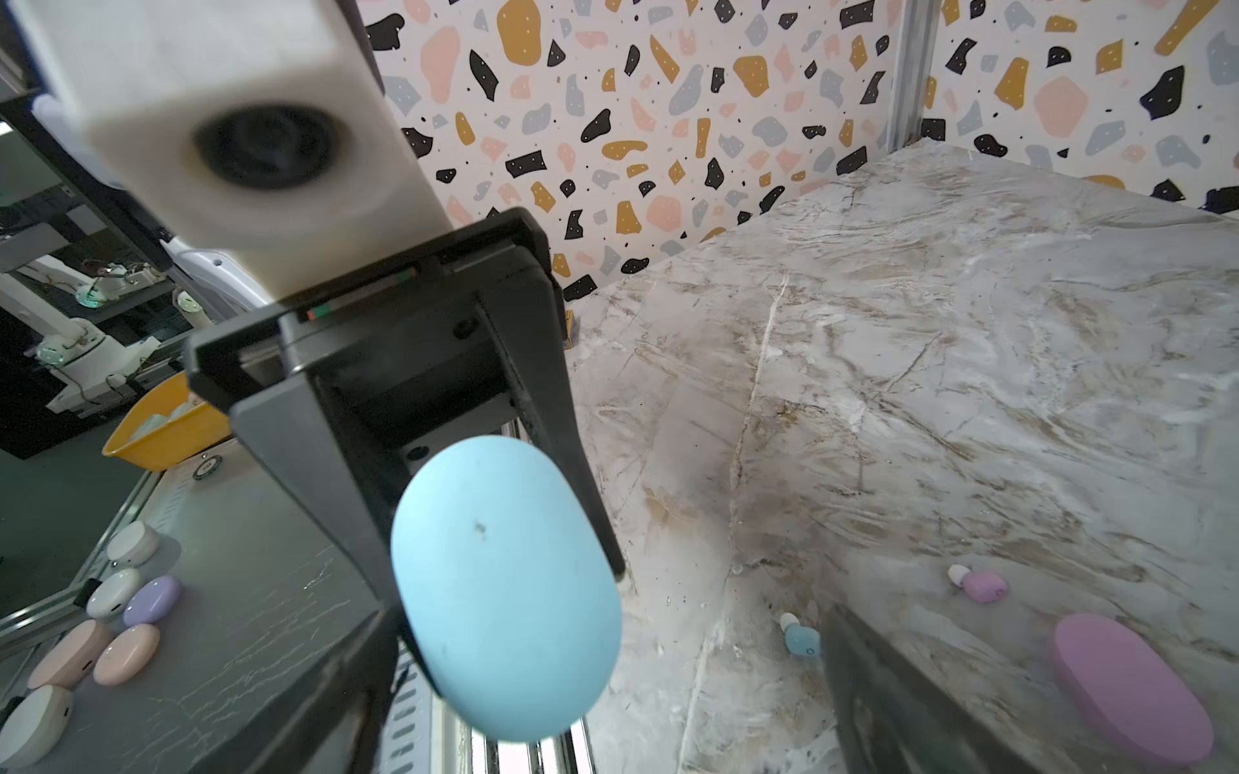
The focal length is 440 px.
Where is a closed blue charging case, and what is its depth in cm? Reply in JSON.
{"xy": [504, 604], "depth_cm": 8.7}
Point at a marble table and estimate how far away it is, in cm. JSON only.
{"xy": [940, 337], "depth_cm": 41.3}
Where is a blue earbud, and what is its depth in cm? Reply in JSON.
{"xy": [801, 636], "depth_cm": 27.4}
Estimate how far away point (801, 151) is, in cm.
69.8
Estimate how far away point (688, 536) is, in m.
0.352
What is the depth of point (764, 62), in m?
0.612
